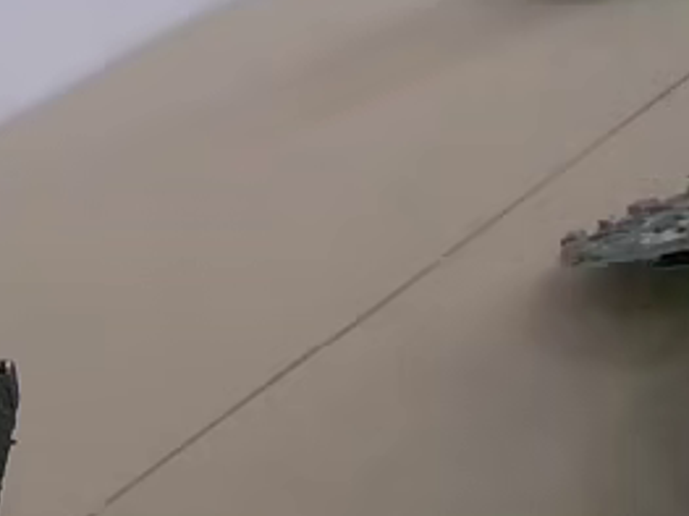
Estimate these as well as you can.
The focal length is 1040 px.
Query: Range to pixel <252, 333>?
Result: The z-distance from the camera to pixel <252, 333> is 306mm.
Query: How far off is pixel <27, 77> from pixel <572, 360>?
Result: A string stretched from pixel <572, 360> to pixel <27, 77> would measure 460mm.
Query: What is the depth value of pixel <27, 77>?
Result: The depth of pixel <27, 77> is 615mm.
Query: Between pixel <436, 147> and pixel <580, 30>, which is at greater depth?
Result: Of the pair pixel <436, 147> and pixel <580, 30>, the one farther out is pixel <580, 30>.
